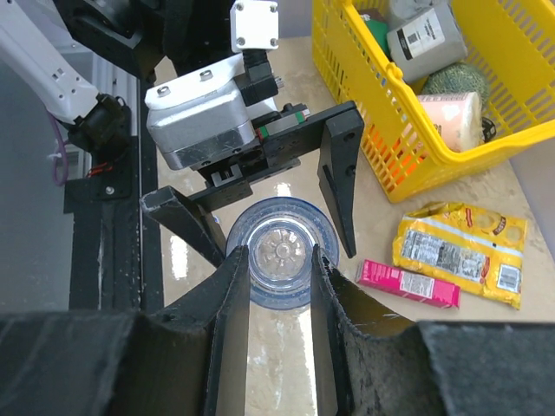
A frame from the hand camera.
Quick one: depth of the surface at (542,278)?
61.2 cm, roughly.

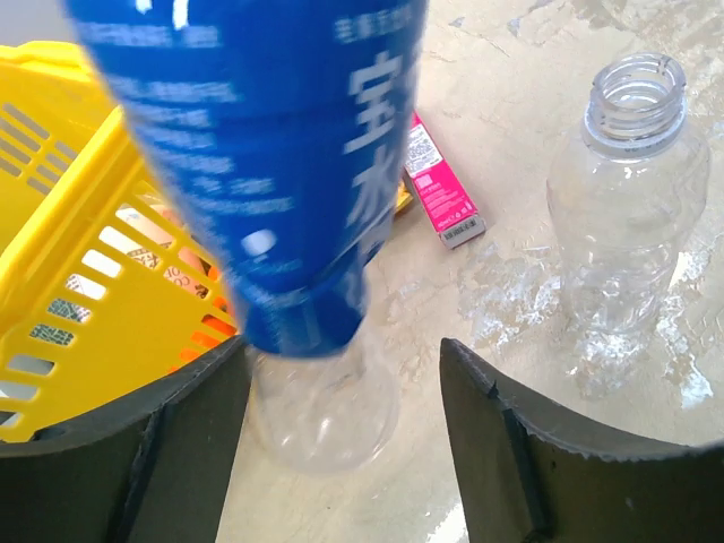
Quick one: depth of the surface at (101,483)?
6.7 cm, roughly.

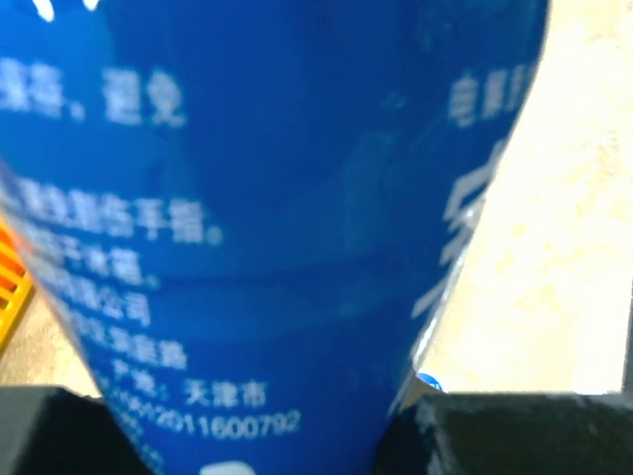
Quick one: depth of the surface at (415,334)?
6.0 cm, roughly.

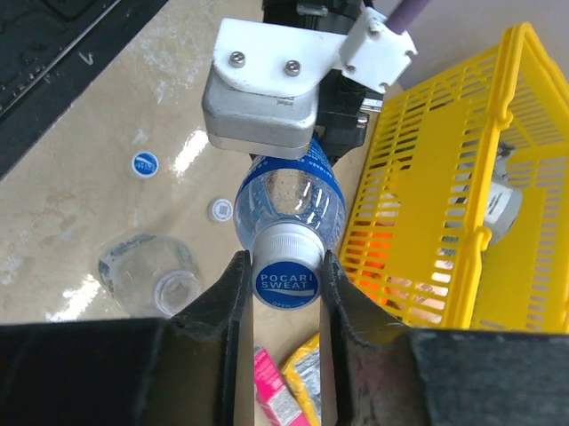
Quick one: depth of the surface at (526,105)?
54.8 cm, roughly.

